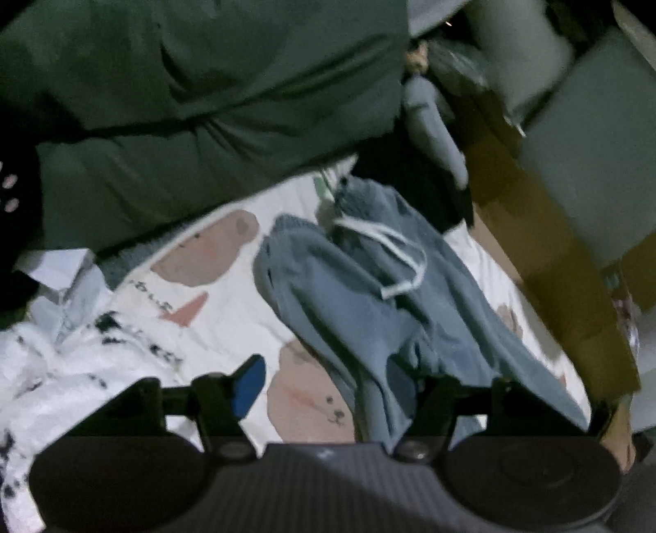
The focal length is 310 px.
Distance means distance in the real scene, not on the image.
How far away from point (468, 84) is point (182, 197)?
68.4cm

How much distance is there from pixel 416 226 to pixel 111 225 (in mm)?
532

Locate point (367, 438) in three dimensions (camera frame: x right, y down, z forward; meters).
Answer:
(0.059, 0.210, 0.392)

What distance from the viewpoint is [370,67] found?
43.2cm

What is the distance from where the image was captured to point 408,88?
21.39 inches

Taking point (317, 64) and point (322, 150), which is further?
point (322, 150)

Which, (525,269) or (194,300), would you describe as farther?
(525,269)

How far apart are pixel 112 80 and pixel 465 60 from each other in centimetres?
69.7

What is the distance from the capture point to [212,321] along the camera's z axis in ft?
1.387

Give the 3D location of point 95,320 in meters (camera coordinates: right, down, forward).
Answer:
(-0.323, 0.042, 0.334)

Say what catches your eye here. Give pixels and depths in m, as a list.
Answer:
- bed [230, 315]: 0.437 m

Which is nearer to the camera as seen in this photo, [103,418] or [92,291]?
[103,418]

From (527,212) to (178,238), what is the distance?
846 millimetres

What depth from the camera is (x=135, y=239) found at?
409 mm

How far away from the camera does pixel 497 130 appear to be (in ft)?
2.028

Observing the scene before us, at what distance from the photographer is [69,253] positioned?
1.004 feet

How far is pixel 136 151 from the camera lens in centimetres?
30.5

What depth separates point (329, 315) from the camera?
0.441 metres
